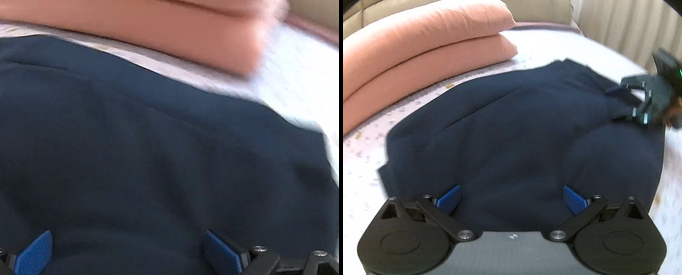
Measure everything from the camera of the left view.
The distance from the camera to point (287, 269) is 8.3 cm.
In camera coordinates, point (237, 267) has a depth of 9.0 cm.
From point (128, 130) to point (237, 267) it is 11.5 cm.
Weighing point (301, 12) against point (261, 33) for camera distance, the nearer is point (261, 33).
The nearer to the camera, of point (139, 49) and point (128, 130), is point (128, 130).
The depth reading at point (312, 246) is 13.4 cm.
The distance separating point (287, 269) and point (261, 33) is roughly 33.2 cm.
